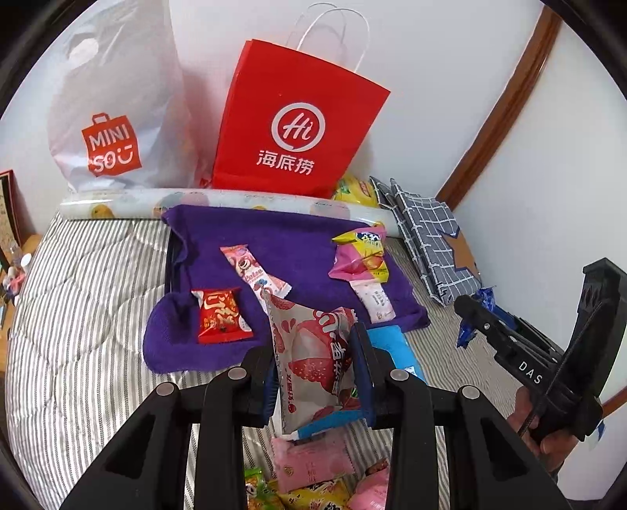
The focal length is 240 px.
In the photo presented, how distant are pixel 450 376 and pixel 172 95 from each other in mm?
567

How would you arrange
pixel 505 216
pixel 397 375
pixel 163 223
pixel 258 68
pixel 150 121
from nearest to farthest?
pixel 397 375
pixel 150 121
pixel 258 68
pixel 163 223
pixel 505 216

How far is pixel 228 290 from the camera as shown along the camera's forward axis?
24.3 cm

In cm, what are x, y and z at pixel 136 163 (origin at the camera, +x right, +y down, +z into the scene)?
(-24.7, -14.0, 23.5)

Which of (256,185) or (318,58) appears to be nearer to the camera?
(318,58)

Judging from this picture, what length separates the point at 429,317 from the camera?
0.388 m

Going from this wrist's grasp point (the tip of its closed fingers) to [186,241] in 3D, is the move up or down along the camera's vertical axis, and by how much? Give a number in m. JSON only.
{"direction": "up", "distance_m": 0.068}

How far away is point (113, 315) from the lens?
187 mm

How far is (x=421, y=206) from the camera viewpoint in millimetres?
574

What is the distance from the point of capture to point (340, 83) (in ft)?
0.908

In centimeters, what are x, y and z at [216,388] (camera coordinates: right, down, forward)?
(-3.3, 3.9, 6.5)

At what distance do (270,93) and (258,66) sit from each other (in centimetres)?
4.6

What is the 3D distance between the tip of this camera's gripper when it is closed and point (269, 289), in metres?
0.134

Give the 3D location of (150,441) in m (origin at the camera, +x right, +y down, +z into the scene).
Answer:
(-0.045, 0.046, 0.039)

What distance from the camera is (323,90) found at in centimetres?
28.3

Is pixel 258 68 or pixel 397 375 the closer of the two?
pixel 397 375

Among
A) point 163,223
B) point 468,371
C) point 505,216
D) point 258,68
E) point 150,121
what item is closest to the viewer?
point 150,121

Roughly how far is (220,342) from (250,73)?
13.00 inches

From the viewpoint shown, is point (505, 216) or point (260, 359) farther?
point (505, 216)

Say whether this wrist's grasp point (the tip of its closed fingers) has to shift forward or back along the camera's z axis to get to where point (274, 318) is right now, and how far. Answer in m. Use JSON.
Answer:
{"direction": "back", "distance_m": 0.033}

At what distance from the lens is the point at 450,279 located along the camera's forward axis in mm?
454

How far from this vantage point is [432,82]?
39.4 cm

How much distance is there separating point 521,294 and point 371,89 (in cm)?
63.1

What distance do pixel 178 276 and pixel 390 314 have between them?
28.4 centimetres

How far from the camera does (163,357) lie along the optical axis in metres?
0.169

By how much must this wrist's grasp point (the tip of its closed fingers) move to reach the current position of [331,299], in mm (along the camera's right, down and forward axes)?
(17, 9, 194)

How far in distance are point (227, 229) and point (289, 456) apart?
291 millimetres
